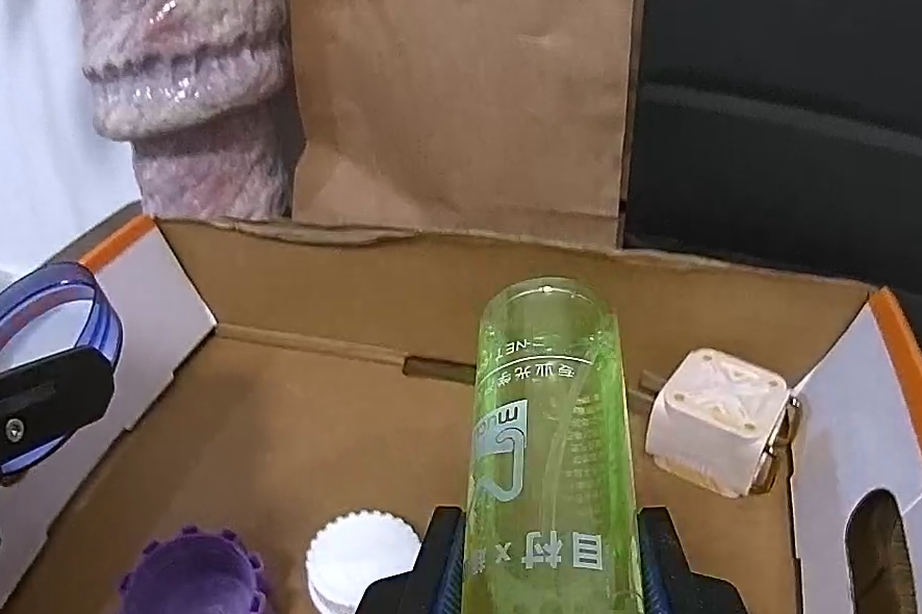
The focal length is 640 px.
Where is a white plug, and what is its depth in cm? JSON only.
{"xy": [716, 420], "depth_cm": 21.2}
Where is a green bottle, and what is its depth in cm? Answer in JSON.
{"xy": [549, 484], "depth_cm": 10.2}
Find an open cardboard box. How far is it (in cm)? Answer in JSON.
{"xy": [903, 379], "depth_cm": 17.9}
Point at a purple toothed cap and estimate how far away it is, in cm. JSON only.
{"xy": [191, 603], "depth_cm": 16.4}
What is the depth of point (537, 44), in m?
0.26
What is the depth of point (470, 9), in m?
0.26
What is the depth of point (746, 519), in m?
0.22
